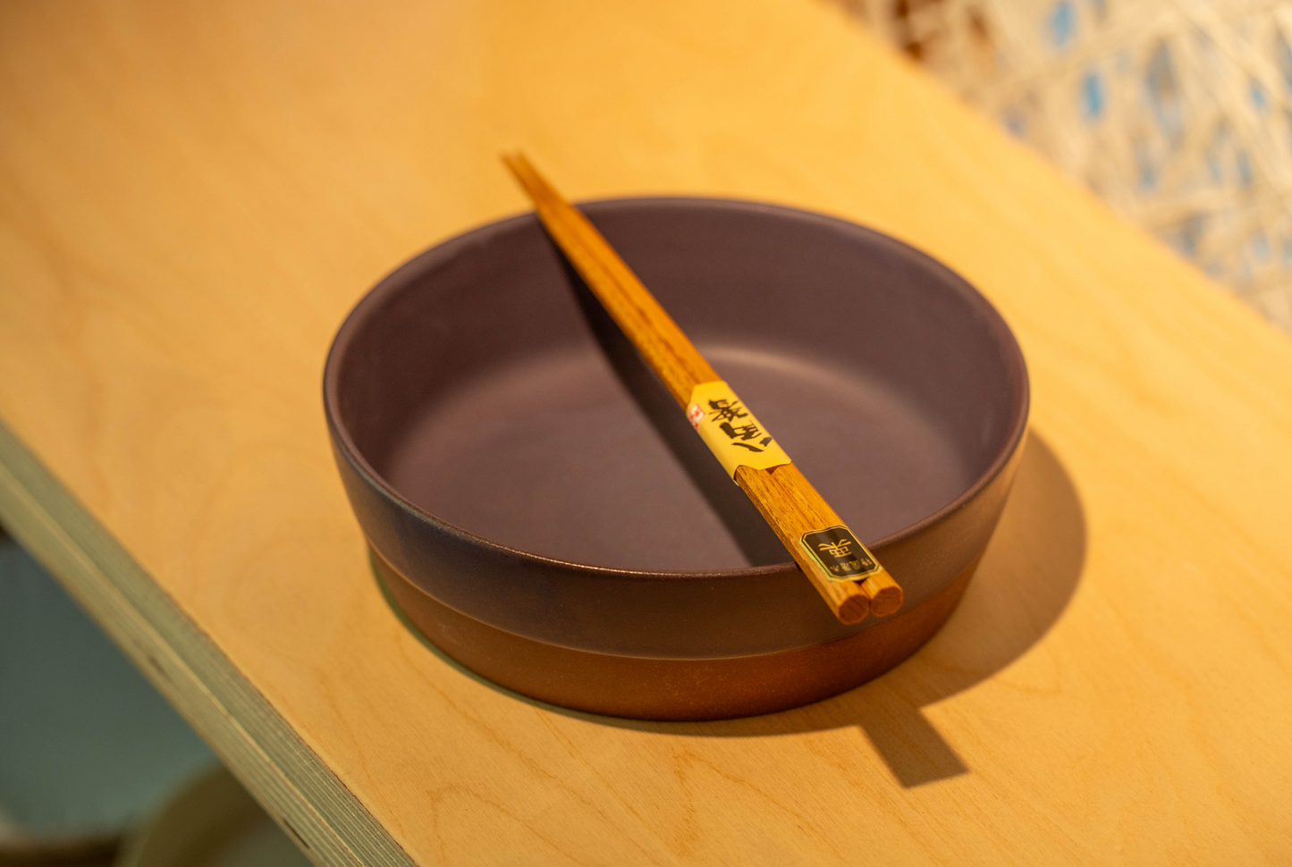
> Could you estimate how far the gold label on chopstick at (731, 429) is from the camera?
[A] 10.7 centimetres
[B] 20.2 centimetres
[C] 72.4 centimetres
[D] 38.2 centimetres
D
